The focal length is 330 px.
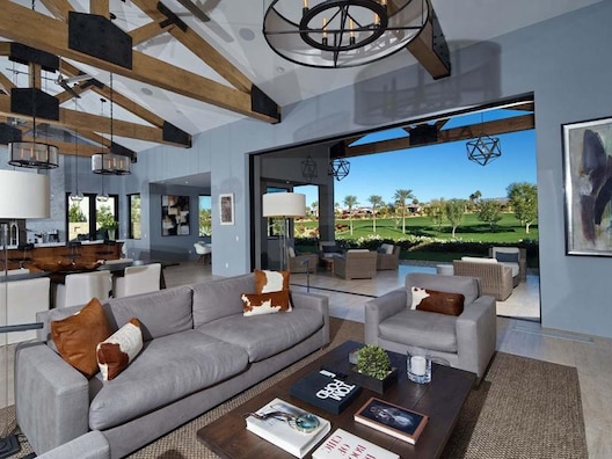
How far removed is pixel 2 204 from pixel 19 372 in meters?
1.09

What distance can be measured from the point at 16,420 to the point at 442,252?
895 centimetres

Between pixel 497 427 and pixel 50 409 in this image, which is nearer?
pixel 50 409

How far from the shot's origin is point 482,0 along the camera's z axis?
157 inches

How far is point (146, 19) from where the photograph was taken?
5.19 metres

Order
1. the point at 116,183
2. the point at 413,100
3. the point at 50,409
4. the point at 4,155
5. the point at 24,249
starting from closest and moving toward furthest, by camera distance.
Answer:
the point at 50,409
the point at 413,100
the point at 24,249
the point at 4,155
the point at 116,183

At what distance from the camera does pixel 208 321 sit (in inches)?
117

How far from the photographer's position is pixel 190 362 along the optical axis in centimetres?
214

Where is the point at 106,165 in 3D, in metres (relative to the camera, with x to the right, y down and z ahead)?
(-3.51, -1.13, 5.56)

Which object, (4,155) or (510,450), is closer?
(510,450)

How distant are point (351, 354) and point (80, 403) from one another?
1.59 m

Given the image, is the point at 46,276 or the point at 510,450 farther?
the point at 46,276

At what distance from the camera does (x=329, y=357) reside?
2.34 metres

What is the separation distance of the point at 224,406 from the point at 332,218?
25.2ft

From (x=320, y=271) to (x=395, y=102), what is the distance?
4.87 m

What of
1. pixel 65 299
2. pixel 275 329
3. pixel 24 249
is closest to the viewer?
pixel 275 329

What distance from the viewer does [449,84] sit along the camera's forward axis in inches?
189

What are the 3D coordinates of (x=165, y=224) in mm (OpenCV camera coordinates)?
(-4901, -182, 11130)

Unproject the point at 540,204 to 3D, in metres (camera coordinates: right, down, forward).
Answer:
(2.90, -0.31, 4.30)

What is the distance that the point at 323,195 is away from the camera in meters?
9.68

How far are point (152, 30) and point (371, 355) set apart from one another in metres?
5.60

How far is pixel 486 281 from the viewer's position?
5.72 m

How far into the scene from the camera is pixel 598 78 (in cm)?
390
